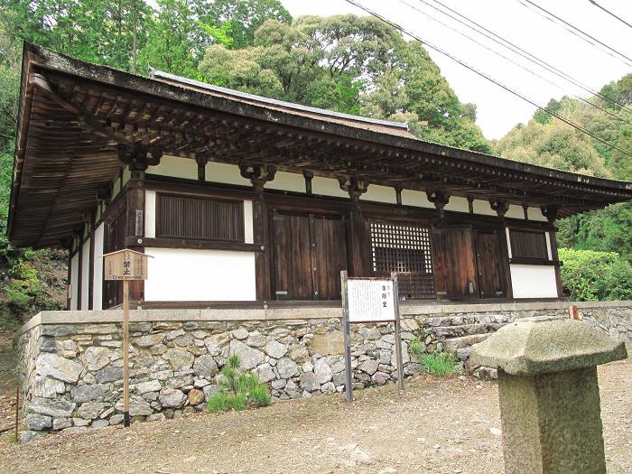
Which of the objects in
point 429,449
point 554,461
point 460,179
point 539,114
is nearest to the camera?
point 554,461

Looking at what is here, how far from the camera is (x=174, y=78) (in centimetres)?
1190

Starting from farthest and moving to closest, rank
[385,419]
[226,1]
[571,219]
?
[226,1], [571,219], [385,419]

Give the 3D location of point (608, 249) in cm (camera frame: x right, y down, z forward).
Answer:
(1347, 58, 2344)

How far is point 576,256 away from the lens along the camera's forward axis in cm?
1941

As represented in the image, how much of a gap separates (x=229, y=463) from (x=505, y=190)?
8837mm

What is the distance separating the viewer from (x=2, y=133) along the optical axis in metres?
23.0

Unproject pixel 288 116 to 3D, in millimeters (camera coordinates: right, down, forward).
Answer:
(-386, -1697, 7129)

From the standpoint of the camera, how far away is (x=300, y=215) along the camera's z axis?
9.15m

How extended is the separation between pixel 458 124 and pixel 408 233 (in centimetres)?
2465

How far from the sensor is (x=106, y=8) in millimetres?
27016

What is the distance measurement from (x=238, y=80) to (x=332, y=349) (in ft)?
75.1

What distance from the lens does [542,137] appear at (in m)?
39.2

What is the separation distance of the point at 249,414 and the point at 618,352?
463 centimetres

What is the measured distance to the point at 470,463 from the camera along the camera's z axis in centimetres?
420

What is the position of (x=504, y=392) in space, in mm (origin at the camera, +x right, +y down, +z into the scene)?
(1036, 855, 2797)

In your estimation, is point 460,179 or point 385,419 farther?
point 460,179

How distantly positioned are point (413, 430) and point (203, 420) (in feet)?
8.41

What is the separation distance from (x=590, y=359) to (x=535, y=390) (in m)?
0.33

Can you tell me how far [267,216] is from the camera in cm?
872

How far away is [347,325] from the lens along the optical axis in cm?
676

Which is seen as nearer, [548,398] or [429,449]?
[548,398]
